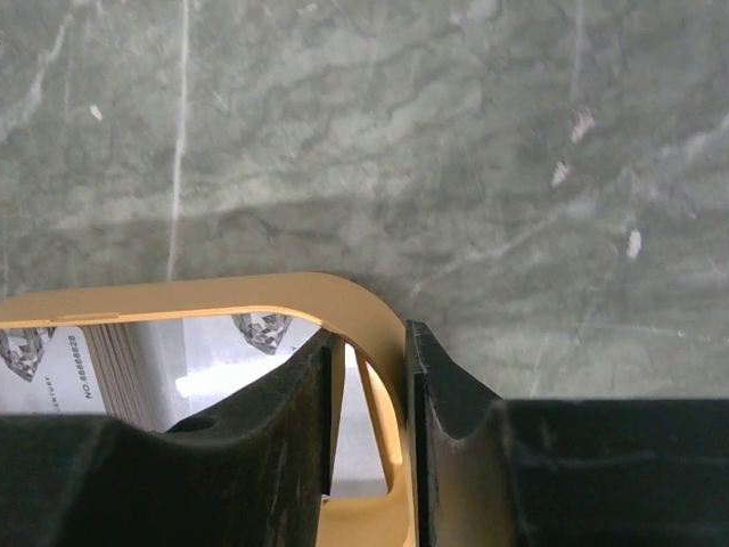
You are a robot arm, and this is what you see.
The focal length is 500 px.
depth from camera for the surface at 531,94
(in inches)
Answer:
5.6in.
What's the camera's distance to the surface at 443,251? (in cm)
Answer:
16.3cm.
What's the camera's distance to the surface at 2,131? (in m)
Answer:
0.193m.
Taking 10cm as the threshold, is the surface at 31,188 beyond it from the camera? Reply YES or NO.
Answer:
YES.
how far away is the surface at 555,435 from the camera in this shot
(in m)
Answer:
0.032m.
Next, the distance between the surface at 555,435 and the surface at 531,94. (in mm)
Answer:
132mm.
